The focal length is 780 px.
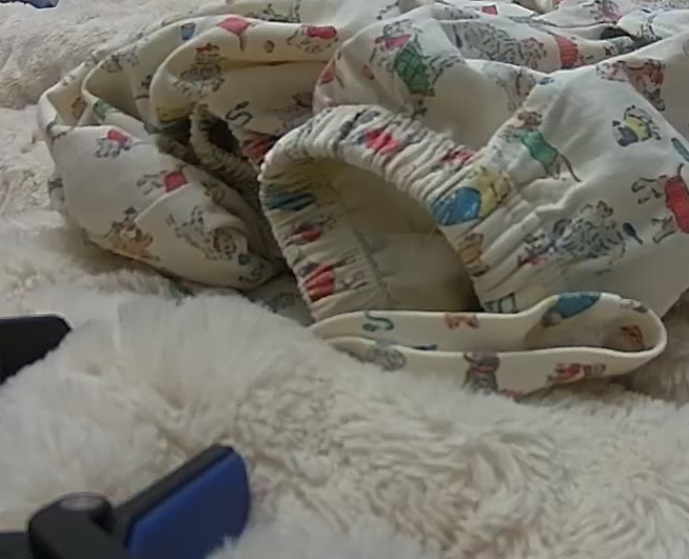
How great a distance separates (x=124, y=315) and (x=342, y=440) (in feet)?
0.233

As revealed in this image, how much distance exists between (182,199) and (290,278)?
0.044 meters

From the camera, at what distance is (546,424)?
0.556 feet

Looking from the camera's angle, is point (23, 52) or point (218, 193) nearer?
point (218, 193)

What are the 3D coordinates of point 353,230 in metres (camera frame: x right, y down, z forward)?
(0.002, -0.013, 0.212)

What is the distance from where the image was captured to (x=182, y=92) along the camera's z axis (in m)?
0.252

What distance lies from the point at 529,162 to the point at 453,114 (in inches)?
0.96

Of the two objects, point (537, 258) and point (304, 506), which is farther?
point (537, 258)

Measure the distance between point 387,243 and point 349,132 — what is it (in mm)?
31

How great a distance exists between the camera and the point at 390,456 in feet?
0.524

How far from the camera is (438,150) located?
196 mm

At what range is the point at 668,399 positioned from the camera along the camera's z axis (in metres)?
0.183

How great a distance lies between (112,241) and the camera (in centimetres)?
26.3

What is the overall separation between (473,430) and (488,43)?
10.8 centimetres

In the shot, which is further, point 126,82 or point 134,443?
point 126,82

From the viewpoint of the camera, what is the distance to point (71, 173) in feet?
0.867

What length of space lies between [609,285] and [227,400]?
0.317 feet

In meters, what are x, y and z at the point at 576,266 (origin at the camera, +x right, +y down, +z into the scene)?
(0.057, -0.003, 0.185)

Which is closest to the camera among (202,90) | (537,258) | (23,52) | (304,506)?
(304,506)

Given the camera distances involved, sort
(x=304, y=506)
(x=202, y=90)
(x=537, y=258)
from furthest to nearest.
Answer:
1. (x=202, y=90)
2. (x=537, y=258)
3. (x=304, y=506)

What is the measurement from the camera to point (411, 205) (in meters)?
0.204

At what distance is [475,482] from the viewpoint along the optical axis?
155 mm

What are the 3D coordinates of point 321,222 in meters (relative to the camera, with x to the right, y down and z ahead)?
(-0.006, -0.016, 0.216)
